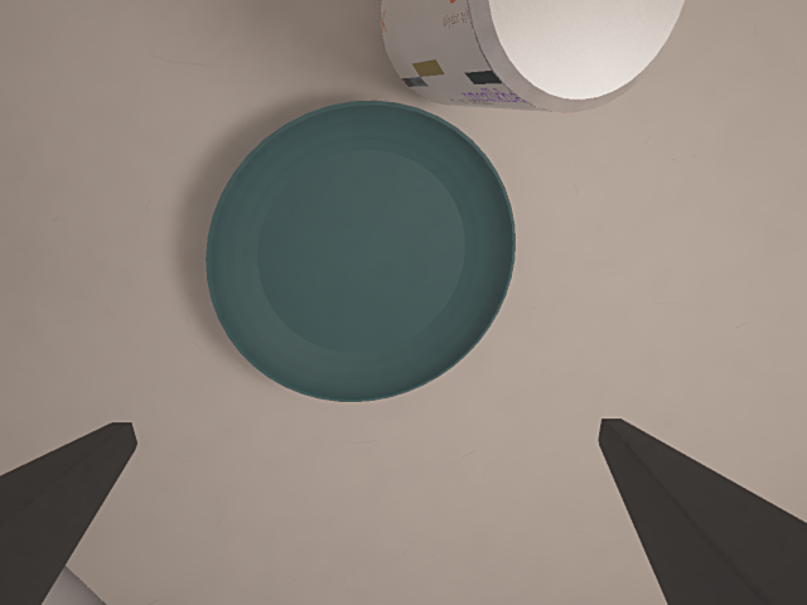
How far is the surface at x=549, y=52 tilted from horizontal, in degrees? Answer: 0°
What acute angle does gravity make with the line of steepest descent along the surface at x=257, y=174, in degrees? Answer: 54°
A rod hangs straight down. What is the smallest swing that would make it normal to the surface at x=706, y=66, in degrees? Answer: 0°
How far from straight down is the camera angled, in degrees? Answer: 28°
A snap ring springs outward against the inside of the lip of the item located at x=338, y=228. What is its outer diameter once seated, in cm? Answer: 15.8 centimeters
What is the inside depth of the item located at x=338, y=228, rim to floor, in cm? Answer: 1.7 centimeters
